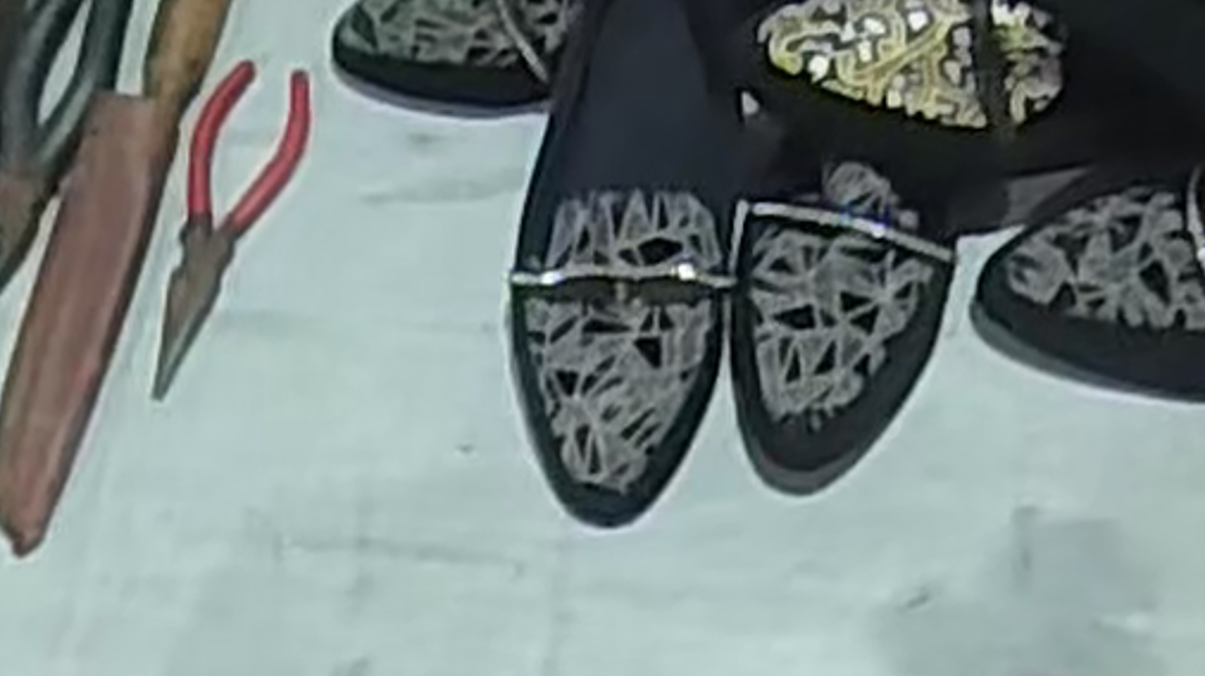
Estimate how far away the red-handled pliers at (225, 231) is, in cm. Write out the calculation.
Opposite edges: (308, 75), (151, 392)
Physical size parallel to the image plane ≈ 15.0 cm
Size in the image = √((308 - 151)² + (392 - 75)²) = 354 px
Focal length ≈ 1870 px
Depth = focal length · physical size / size in the image = 1870 · 15.0 / 354 = 79.2 cm
